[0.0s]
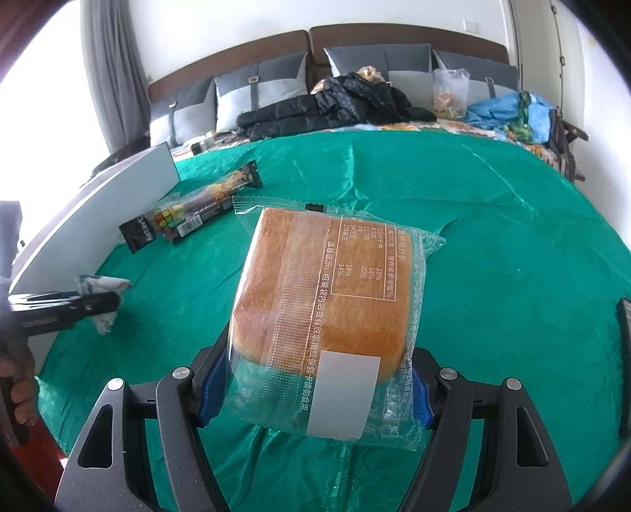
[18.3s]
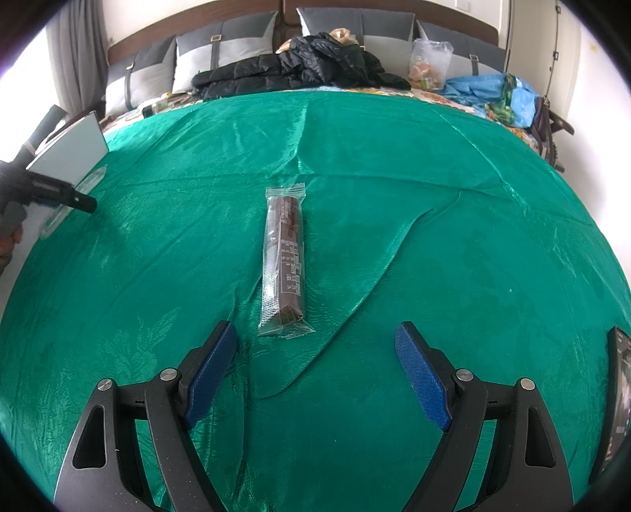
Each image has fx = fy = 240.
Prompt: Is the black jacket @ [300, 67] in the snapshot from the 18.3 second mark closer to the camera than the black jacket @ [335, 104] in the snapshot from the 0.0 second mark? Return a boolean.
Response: True

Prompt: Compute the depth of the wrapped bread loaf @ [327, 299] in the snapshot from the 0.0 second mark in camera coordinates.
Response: 8.5 cm.

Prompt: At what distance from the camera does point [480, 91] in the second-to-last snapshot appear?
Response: 79.9 cm.

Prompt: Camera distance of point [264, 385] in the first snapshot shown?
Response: 7.7 cm.

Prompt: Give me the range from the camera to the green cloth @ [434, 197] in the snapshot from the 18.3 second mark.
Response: 18.4 cm.

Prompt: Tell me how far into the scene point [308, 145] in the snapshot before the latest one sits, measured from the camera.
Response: 46.9 cm.

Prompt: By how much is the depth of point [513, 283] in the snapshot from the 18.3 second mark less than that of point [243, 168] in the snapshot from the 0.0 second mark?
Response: 19.8 cm.

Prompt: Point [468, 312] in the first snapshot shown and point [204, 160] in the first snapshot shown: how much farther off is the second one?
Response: 39.7 cm.

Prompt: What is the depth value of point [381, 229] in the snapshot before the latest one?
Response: 9.8 cm.

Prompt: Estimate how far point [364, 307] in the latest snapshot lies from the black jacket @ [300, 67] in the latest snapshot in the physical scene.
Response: 94.3 cm.

